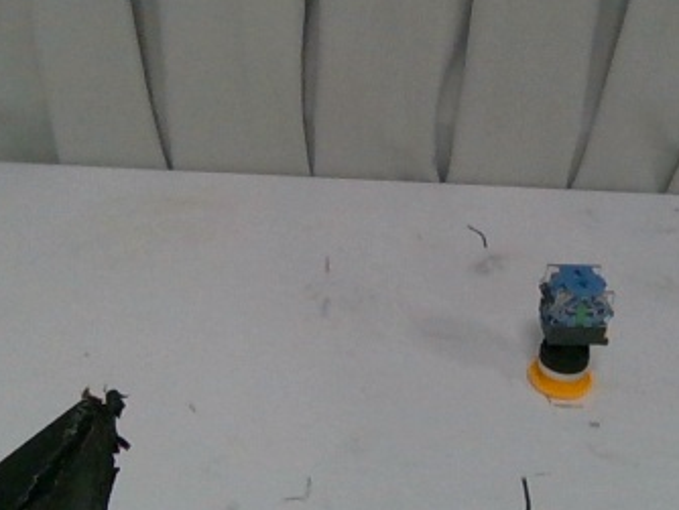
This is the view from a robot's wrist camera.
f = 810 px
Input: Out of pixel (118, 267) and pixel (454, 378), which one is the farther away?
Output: Pixel (118, 267) sits farther back.
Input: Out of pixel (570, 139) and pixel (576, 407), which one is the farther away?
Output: Pixel (570, 139) sits farther back.
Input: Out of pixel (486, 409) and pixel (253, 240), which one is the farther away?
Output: Pixel (253, 240) sits farther back.
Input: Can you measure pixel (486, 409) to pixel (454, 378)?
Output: I'd say 3.1 cm.
